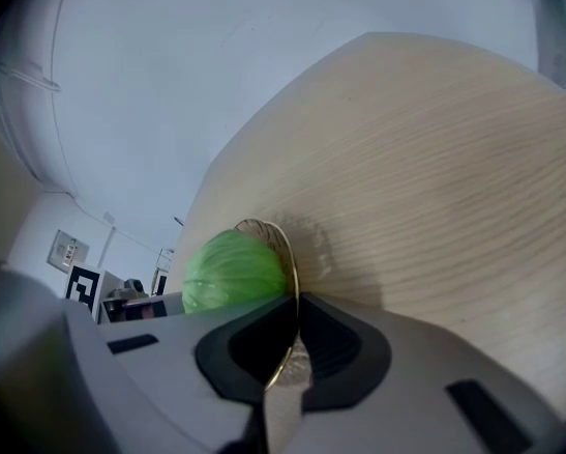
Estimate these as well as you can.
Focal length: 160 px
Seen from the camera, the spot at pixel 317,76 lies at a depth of 32.2 centimeters.
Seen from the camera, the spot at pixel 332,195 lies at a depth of 13.5 centimeters.
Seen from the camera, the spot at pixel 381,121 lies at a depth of 12.3 centimeters.
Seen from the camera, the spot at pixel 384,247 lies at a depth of 8.8 centimeters.
